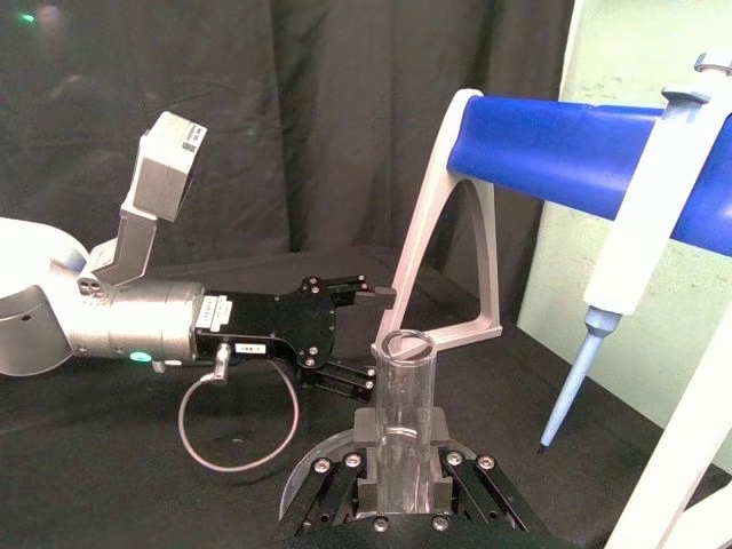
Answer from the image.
Check: the surface at (134, 311) nearer than 18 inches to camera? (yes/no) yes
The surface at (439, 110) — depth? 30 inches
depth from camera for the surface at (184, 252) 29 inches
